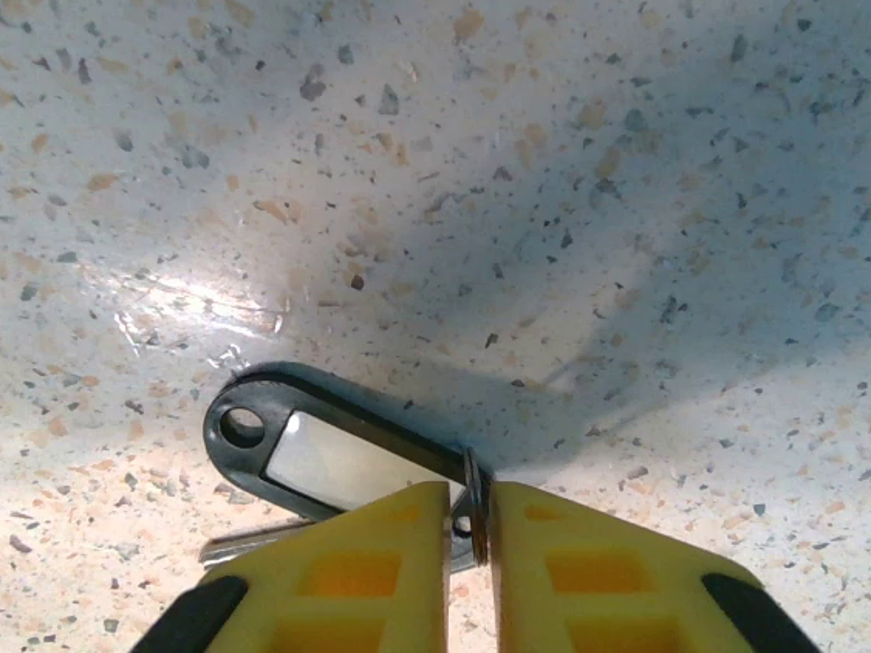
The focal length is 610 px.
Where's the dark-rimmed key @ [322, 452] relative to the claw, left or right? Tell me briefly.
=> Left!
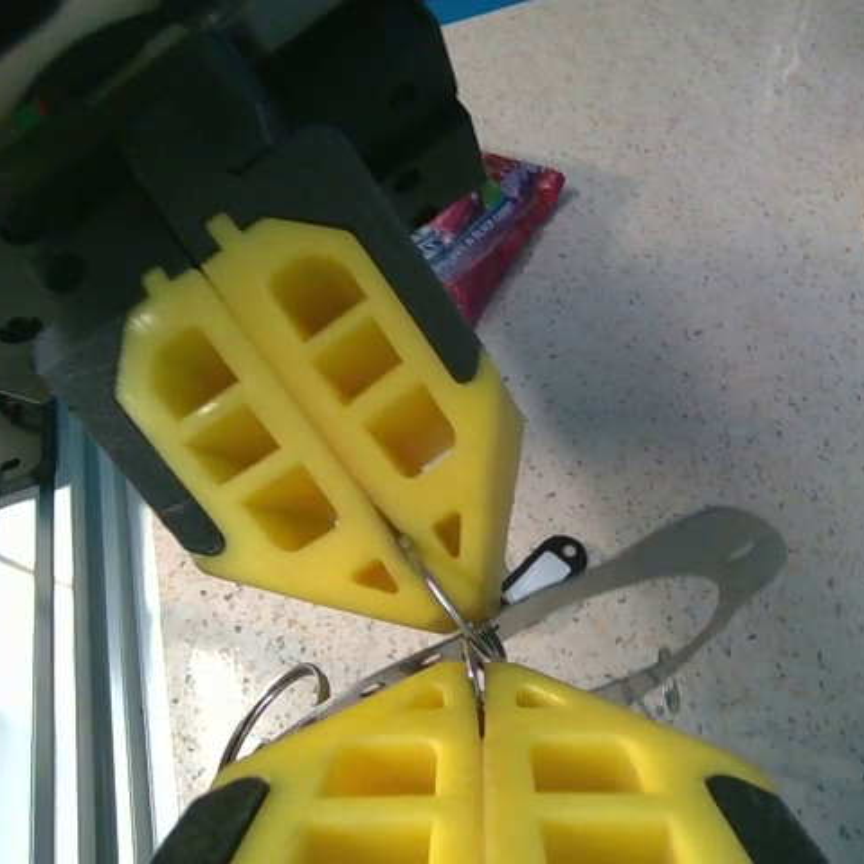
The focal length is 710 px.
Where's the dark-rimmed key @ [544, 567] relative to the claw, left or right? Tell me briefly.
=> Right!
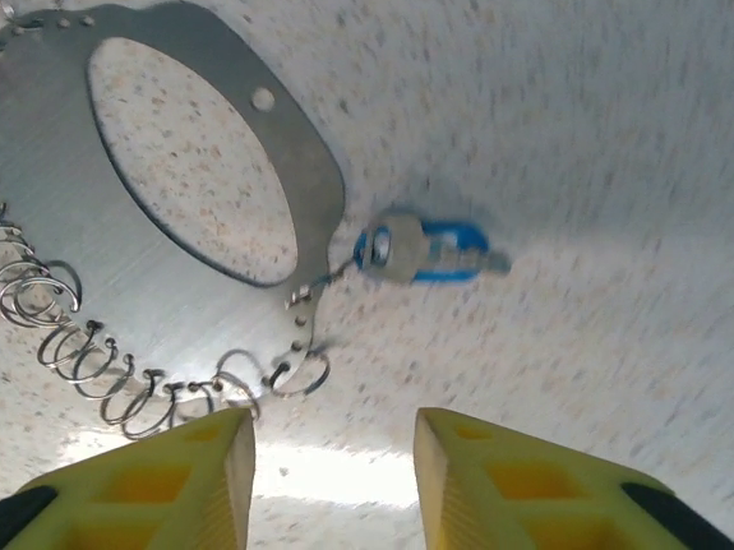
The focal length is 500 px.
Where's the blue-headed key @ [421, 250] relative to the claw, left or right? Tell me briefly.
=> Right!
